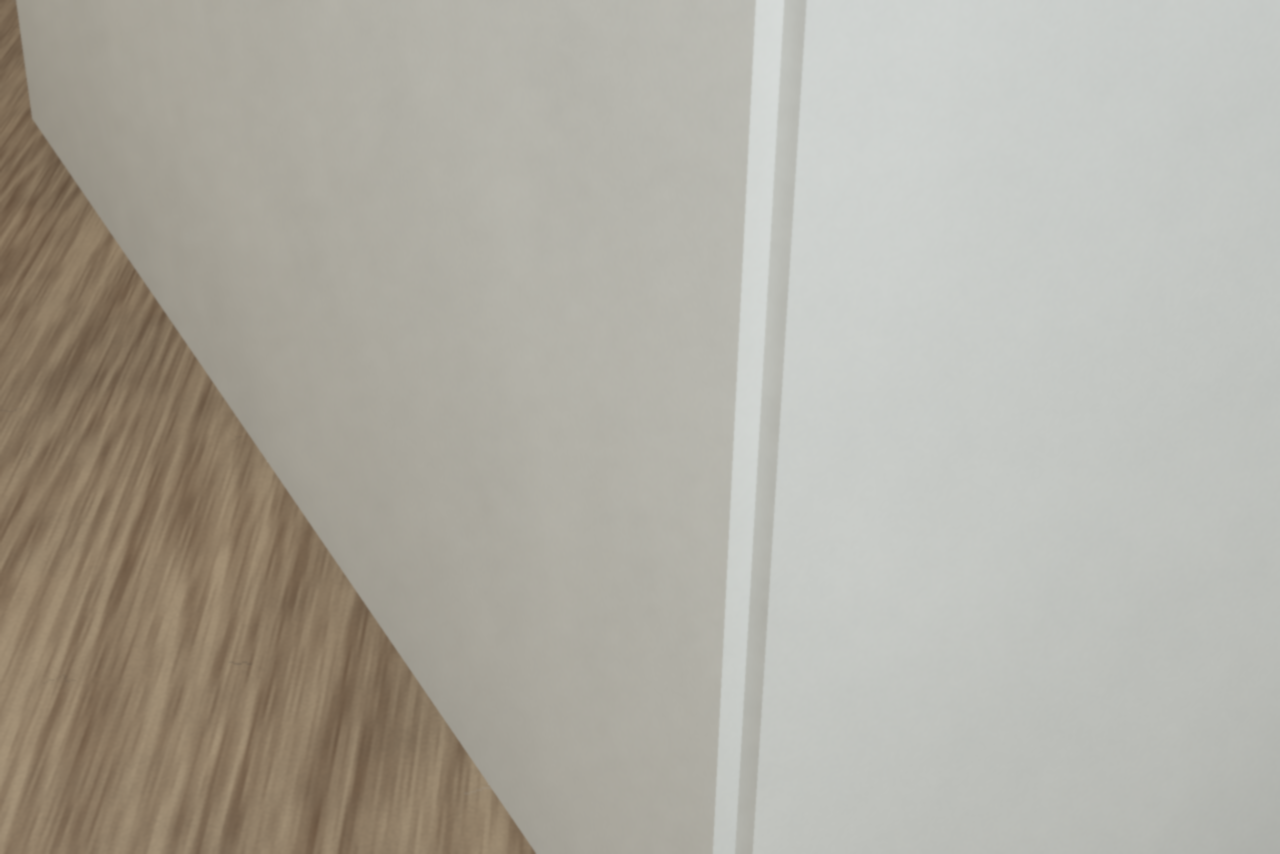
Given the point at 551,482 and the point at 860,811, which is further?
the point at 551,482

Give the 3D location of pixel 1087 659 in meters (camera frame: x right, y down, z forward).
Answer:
(0.063, 0.033, 0.285)

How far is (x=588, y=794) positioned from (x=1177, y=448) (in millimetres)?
104

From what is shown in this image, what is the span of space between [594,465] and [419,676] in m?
0.11

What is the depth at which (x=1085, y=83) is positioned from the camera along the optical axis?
0.774 feet

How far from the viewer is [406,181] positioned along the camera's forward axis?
1.072ft

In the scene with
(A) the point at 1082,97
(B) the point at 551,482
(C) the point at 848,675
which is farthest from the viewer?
(B) the point at 551,482

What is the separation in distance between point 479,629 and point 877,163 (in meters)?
0.14

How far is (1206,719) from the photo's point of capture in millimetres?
305

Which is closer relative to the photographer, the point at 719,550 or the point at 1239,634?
the point at 719,550

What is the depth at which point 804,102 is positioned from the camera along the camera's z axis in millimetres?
218

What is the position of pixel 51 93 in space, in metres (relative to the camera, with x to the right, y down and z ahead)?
(-0.170, -0.096, 0.586)

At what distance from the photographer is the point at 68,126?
1.882 feet

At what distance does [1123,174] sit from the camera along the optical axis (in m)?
0.24

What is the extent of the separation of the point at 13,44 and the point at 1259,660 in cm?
51.0

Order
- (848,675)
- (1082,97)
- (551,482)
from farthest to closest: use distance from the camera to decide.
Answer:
(551,482) > (848,675) > (1082,97)

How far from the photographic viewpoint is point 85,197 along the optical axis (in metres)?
0.57

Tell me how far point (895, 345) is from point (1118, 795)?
0.326ft

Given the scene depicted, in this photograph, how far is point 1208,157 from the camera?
0.25 metres

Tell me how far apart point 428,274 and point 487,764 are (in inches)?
3.47

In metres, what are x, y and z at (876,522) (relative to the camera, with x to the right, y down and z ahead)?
(0.030, 0.012, 0.253)

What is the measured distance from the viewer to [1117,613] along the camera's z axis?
0.28 m

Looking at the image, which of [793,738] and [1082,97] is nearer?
[1082,97]
